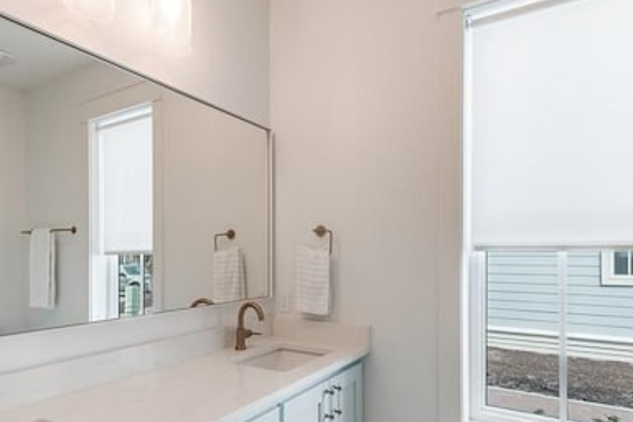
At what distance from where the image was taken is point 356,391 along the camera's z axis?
1823 millimetres

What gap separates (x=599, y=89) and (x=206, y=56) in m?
1.50

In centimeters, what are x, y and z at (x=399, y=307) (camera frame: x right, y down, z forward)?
(35, 42, 186)

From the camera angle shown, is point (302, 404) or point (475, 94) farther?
point (475, 94)

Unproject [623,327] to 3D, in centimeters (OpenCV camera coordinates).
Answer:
(107, 42, 155)

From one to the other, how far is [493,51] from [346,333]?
1.31m

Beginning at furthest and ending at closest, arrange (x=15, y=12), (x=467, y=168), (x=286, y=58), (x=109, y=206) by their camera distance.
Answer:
(x=286, y=58), (x=467, y=168), (x=109, y=206), (x=15, y=12)

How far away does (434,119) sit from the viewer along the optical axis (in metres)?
1.85

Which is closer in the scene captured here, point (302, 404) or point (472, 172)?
point (302, 404)

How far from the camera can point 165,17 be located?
1.56 m

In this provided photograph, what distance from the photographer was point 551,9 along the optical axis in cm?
171

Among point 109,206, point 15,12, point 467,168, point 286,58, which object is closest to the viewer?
point 15,12

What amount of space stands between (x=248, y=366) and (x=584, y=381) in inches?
49.5

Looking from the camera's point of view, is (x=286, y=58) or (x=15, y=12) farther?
(x=286, y=58)

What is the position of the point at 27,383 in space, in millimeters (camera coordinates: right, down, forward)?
(-821, 489, 1129)

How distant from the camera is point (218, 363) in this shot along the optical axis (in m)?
1.64

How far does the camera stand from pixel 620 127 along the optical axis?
1.56 metres

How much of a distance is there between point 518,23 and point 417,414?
1.59m

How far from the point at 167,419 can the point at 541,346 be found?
139 centimetres

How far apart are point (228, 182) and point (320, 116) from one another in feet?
1.80

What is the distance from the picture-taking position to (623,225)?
152 centimetres

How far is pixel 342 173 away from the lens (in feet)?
6.68

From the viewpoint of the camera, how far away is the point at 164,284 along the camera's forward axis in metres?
1.63
